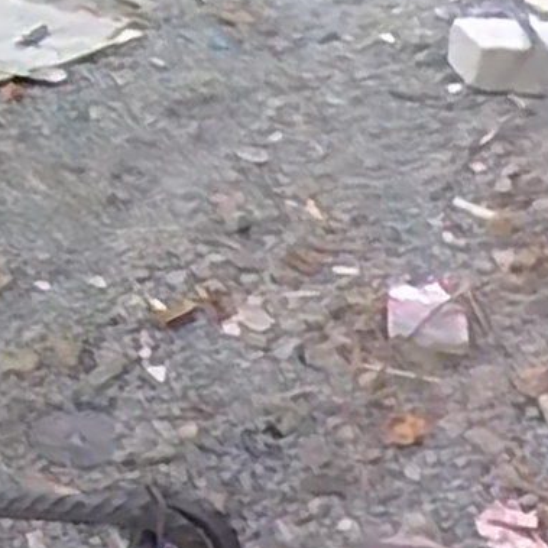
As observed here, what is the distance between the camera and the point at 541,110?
65.52 inches

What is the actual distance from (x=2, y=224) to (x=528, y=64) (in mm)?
962

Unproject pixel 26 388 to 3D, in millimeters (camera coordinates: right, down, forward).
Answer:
(-203, 94, 870)

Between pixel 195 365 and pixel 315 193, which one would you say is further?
pixel 315 193

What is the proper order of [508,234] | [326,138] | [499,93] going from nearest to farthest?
[508,234] < [326,138] < [499,93]

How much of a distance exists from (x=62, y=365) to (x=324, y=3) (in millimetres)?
1418

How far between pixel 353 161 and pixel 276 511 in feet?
2.420

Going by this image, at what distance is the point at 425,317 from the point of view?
1.001 meters

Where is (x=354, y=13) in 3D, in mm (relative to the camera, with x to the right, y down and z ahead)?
(158, -510, 2124)

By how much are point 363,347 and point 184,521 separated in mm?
643

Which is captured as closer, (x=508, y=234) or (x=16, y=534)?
(x=16, y=534)

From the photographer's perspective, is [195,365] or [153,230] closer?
[195,365]

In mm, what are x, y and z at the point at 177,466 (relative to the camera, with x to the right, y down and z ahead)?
(-73, 145, 805)

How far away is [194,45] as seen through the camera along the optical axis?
1.719m

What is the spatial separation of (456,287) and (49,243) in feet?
1.393

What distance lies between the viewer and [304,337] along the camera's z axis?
1001mm

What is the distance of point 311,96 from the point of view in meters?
1.622

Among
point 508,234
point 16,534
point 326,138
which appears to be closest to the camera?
point 16,534

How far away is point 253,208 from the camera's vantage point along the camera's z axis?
48.74 inches

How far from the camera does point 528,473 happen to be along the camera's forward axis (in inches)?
33.02

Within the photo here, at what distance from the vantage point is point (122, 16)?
70.89 inches

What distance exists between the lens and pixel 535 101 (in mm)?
1680

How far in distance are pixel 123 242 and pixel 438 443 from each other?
423mm
